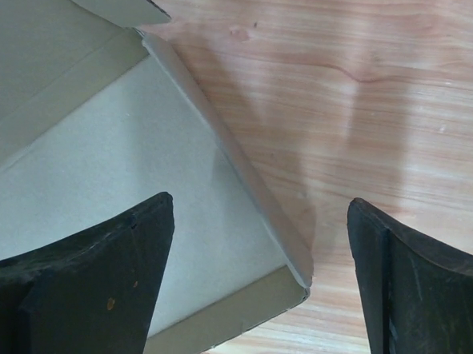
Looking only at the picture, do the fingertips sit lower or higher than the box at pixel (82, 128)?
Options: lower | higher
lower
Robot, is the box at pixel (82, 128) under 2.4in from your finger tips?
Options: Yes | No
No
